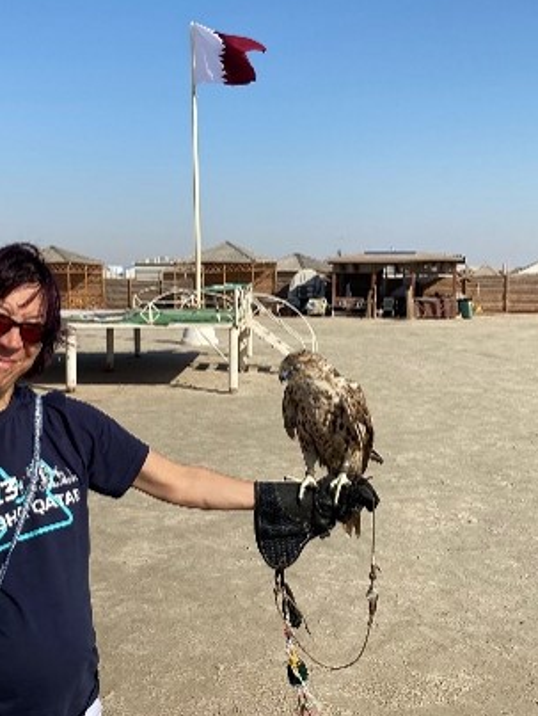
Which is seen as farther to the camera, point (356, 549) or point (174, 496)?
point (356, 549)

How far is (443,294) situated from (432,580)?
28506mm

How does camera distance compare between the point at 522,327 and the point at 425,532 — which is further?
the point at 522,327

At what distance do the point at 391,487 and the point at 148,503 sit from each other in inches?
91.3

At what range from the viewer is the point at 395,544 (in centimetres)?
633

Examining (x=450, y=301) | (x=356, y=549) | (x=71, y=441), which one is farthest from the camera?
(x=450, y=301)

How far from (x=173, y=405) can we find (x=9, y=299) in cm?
1058

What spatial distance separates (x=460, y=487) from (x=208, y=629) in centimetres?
397

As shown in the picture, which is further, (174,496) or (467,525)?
(467,525)

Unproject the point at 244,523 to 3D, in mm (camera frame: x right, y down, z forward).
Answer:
(-210, 1358, 6751)

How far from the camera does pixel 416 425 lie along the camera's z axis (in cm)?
1107

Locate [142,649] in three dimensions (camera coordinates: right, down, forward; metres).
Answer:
(-0.69, 1.58, 4.44)

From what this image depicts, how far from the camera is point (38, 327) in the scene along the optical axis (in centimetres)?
173

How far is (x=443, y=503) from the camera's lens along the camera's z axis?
7452 millimetres

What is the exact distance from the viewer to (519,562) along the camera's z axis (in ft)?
19.6

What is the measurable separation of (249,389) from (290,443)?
13.5 ft

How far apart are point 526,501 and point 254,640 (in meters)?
3.84

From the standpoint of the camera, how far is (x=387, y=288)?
33816mm

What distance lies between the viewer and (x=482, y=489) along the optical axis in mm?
7977

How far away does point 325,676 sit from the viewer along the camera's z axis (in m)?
4.20

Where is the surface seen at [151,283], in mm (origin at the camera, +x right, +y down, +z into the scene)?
(-5488, -3482, 37772)

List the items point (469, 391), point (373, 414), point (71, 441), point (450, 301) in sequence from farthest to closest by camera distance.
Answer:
1. point (450, 301)
2. point (469, 391)
3. point (373, 414)
4. point (71, 441)

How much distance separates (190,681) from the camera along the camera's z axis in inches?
161
